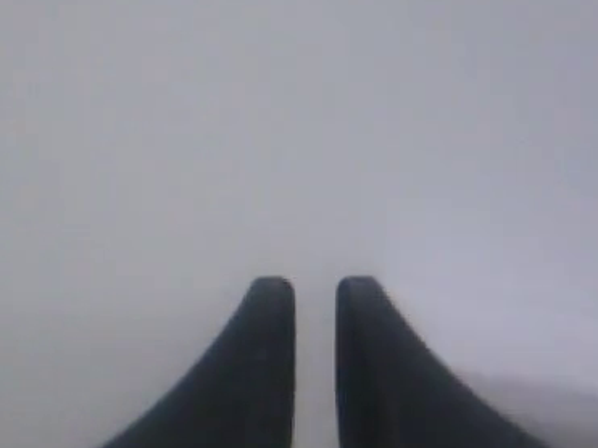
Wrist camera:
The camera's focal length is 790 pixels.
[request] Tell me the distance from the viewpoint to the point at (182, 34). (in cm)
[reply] About 62.4 cm
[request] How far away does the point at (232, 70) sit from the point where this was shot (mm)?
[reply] About 637 mm
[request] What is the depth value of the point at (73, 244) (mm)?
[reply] About 662 mm
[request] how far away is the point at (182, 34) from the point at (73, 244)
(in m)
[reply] About 0.194 m
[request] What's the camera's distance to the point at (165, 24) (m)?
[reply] About 0.620 m
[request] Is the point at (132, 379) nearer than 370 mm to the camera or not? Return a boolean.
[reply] False
